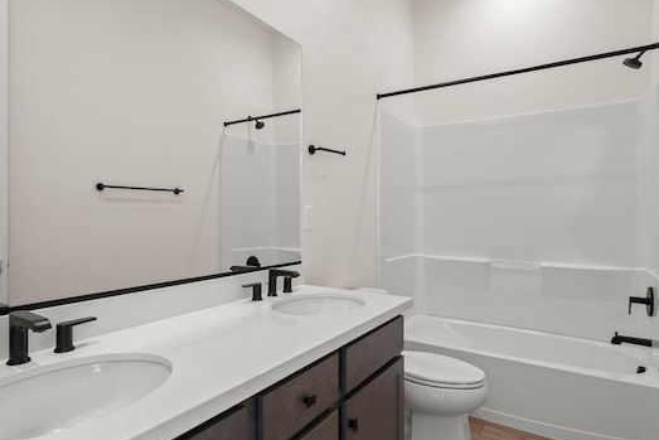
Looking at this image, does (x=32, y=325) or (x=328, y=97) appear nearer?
(x=32, y=325)

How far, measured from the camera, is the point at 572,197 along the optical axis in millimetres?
2842

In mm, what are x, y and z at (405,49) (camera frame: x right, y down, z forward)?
(604, -1369, 3230)

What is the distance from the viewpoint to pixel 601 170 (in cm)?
275

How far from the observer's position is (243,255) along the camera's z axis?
162 centimetres

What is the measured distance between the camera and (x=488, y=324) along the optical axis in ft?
9.94

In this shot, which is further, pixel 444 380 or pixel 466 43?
pixel 466 43

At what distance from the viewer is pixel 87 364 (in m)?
0.90

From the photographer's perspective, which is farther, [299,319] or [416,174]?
[416,174]

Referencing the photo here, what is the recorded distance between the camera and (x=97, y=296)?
1.07m

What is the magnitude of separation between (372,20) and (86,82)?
2115 mm

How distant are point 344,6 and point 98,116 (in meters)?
1.74

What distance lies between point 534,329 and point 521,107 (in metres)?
1.61

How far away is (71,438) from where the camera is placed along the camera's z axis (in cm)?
57

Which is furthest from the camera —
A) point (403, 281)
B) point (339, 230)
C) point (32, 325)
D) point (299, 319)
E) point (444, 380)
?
point (403, 281)

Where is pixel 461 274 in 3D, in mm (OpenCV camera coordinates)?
(1025, 419, 3183)

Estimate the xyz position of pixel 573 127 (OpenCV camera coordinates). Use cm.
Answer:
(168, -63, 283)

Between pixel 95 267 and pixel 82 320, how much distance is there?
0.55ft

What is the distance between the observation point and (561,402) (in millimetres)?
2226

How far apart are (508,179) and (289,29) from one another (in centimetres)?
202

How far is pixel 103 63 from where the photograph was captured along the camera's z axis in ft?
3.58

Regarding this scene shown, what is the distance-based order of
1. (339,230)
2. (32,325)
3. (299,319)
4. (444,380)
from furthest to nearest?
(339,230) > (444,380) > (299,319) > (32,325)

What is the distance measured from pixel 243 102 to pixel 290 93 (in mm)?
327
